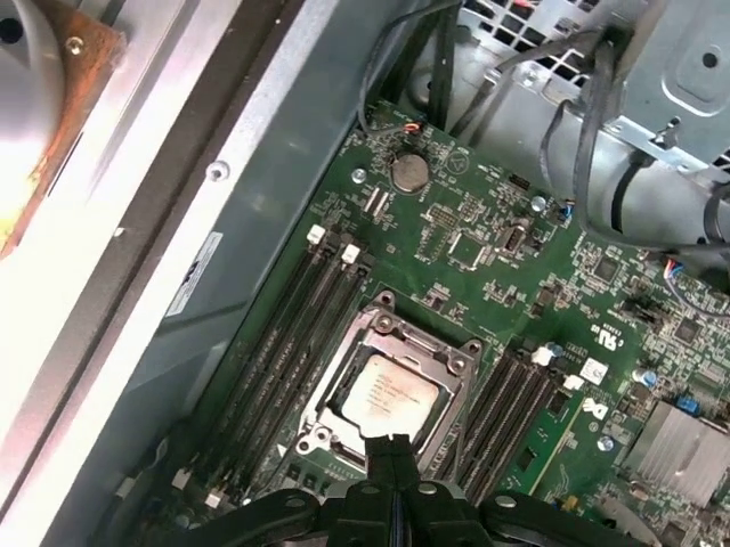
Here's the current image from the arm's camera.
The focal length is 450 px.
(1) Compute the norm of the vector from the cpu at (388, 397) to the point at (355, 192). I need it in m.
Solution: Roughly 0.113 metres in a straight line.
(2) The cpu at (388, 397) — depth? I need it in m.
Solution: The camera is 0.243 metres from the cpu at (388, 397).
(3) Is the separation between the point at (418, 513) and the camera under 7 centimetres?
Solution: No.
